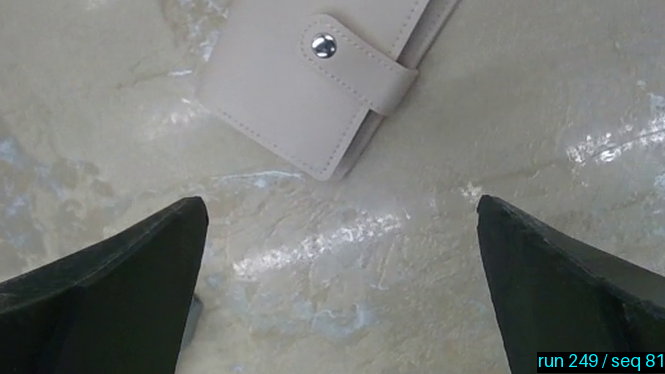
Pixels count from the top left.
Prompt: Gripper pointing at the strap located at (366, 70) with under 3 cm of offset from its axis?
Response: Yes

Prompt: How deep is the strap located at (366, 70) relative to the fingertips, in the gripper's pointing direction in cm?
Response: 6.6

